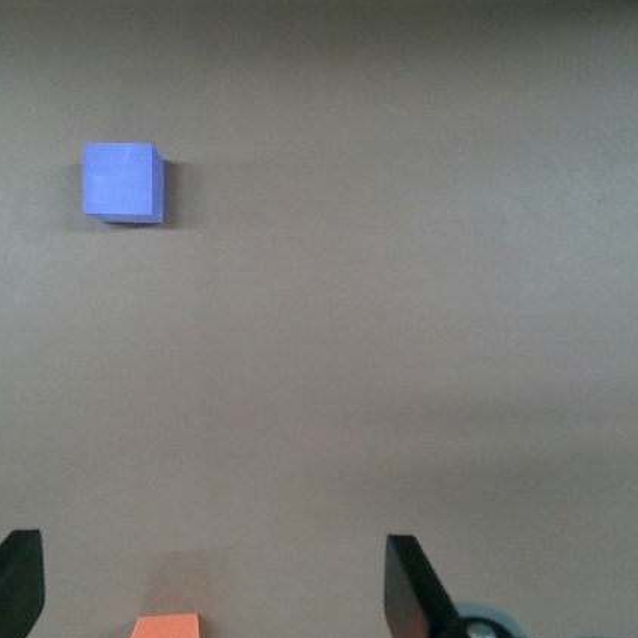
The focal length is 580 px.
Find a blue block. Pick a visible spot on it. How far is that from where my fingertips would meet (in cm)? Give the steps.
Where the fingertips would meet: at (219, 546), depth: about 16.4 cm
Blue block: at (122, 170), depth: about 48.9 cm
Forward = object depth - fingertip depth = 48.9 - 16.4 = 32.5 cm
Right of the fingertips: about -10.3 cm
Down from the fingertips: about -19.8 cm
Distance = sqrt(forward^2 + right^2 + down^2) = sqrt(32.5^2 + (-10.3)^2 + (-19.8)^2) = 39.4 cm
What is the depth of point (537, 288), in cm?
55.9
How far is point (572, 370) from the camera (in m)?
0.56
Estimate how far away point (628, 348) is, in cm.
56.4
